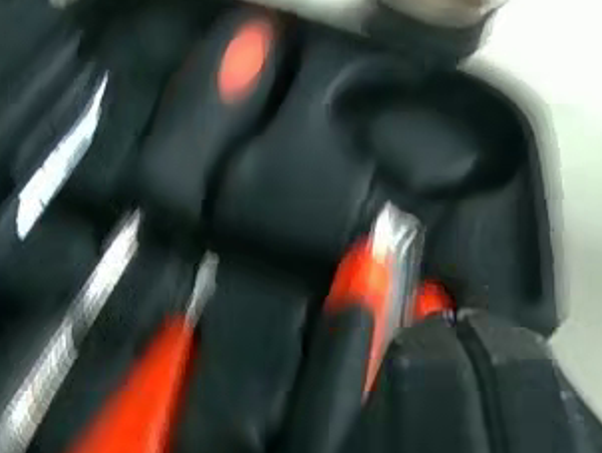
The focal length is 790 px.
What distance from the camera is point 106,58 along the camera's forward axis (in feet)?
0.719

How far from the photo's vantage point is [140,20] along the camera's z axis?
23.6 cm

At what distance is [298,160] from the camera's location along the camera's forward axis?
19.9cm

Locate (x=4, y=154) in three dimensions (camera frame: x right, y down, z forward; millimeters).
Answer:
(-64, -15, 181)

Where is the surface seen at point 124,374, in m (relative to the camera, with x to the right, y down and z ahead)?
(-0.032, 0.027, 0.147)

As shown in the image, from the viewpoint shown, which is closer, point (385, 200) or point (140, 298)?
point (140, 298)

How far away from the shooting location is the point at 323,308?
16.4 centimetres

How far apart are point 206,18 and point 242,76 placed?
0.106ft

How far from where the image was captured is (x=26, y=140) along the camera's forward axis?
187 millimetres

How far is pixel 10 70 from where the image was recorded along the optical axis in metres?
0.198

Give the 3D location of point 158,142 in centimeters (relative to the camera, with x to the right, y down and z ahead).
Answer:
(-3.3, -1.9, 19.1)

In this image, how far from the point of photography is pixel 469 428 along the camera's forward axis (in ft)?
0.210

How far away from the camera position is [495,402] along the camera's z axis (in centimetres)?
6.7

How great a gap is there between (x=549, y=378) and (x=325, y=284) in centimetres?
10.8

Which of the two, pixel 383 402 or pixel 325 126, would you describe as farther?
pixel 325 126

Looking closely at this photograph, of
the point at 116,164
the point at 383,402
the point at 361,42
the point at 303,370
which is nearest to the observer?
the point at 383,402

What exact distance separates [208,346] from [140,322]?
0.014 metres

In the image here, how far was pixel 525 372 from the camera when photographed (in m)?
0.071

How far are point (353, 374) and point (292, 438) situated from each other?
0.016 meters

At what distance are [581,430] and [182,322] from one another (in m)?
0.102

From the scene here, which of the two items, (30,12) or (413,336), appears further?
(30,12)

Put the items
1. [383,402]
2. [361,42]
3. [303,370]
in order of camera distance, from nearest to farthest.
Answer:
1. [383,402]
2. [303,370]
3. [361,42]

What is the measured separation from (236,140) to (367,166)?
34mm
